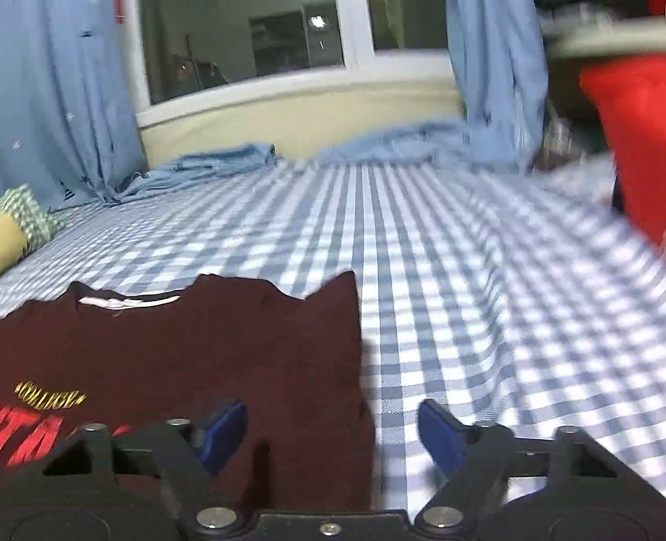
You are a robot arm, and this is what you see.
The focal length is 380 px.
[request] How far does the camera sit from the spot at pixel (594, 61)?
[reply] 28.8 in
[request] How much distance lies between the spot at pixel (106, 310) and the spot at pixel (4, 351), point to point?
[reply] 5.9 in
[request] Find the distance between the spot at pixel (4, 351) and the camera.
[reply] 13.0 in
[request] Which has more distance from the camera: the spot at pixel (607, 362) or the spot at pixel (113, 388)?
[reply] the spot at pixel (113, 388)
[request] Is the spot at pixel (106, 310) nearer to the camera than the spot at pixel (146, 130), or the other way round?
[reply] the spot at pixel (106, 310)
